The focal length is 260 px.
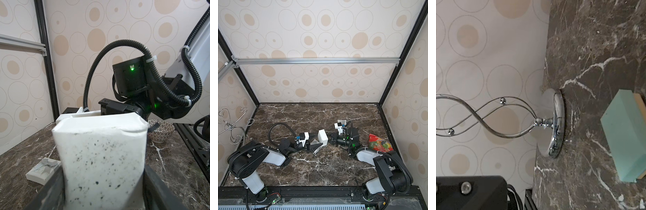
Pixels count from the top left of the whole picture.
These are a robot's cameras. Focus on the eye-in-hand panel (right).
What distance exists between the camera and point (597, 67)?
0.423 meters

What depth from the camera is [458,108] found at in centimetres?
70.8

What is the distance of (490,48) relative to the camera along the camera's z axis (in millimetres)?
724

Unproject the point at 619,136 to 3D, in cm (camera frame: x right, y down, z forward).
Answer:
(8.3, 3.2, 29.6)

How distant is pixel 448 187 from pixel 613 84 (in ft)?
0.891

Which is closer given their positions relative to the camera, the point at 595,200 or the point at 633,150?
the point at 633,150

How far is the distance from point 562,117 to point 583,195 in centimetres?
15.3

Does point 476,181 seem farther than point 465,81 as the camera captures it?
No

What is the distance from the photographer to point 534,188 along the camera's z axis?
71.4cm

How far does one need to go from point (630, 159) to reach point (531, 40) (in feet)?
1.763

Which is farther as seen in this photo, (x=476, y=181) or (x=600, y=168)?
(x=600, y=168)

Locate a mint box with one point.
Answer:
[628, 138]

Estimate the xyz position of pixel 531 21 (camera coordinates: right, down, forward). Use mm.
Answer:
(-30, -218, 746)

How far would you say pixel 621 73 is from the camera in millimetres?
357

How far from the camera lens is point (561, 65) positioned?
0.581 meters

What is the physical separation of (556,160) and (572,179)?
0.293 feet

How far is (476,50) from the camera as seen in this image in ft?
2.346

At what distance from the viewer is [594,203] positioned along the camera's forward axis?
39.4 cm
